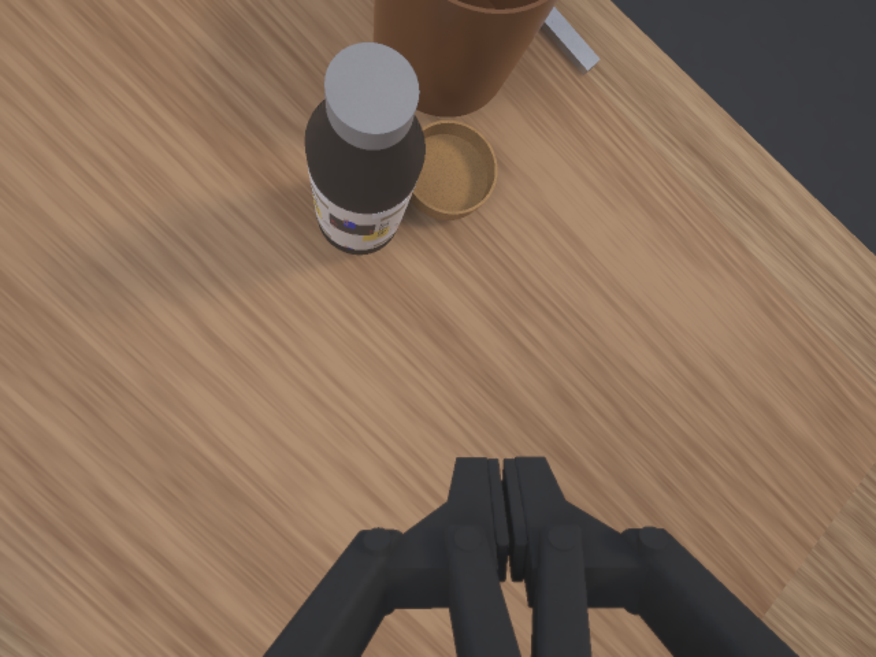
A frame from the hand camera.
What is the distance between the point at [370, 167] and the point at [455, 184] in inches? 5.4
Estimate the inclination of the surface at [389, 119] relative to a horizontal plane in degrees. 0
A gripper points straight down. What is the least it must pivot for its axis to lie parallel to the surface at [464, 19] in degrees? 1
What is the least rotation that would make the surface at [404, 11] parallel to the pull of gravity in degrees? 1
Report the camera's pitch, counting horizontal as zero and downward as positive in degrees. 79
